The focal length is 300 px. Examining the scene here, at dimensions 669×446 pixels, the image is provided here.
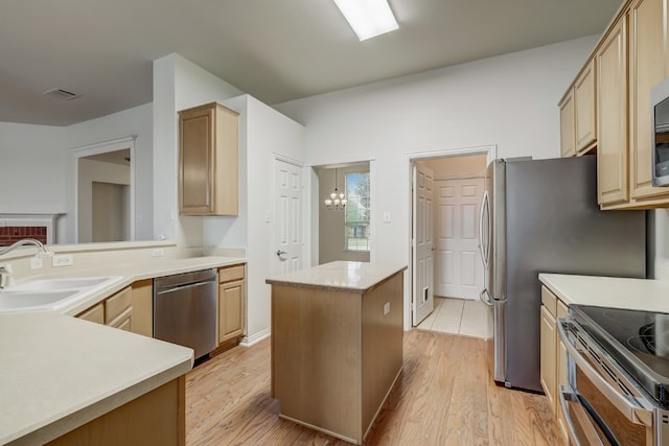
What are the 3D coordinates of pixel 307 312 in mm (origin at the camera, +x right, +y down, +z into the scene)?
(-162, 545, 1837)

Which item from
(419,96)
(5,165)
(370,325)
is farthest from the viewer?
(5,165)

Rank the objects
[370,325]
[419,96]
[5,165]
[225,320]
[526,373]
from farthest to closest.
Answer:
[5,165], [419,96], [225,320], [526,373], [370,325]

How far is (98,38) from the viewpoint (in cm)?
276

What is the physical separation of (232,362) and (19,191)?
4.66 metres

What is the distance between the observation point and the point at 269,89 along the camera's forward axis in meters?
3.90

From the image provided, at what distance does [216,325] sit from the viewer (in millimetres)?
2801

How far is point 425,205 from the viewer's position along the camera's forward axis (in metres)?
4.05

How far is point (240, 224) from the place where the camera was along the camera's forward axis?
322cm

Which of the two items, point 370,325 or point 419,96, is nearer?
point 370,325

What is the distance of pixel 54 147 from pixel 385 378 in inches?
240

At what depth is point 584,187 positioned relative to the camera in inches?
80.5

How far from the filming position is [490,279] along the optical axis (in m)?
2.41

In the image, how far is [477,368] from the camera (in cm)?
259

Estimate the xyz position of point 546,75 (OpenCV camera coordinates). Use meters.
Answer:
(2.05, -1.43, 2.93)

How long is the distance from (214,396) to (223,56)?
314cm

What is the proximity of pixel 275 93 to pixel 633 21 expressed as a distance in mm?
3467

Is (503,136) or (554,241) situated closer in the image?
(554,241)

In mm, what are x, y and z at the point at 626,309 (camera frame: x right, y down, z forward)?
(1298, 386, 1346)

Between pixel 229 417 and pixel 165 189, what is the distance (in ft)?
7.52

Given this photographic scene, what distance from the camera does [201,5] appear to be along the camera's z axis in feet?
7.86

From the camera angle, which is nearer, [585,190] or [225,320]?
[585,190]

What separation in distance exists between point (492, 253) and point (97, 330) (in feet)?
7.87
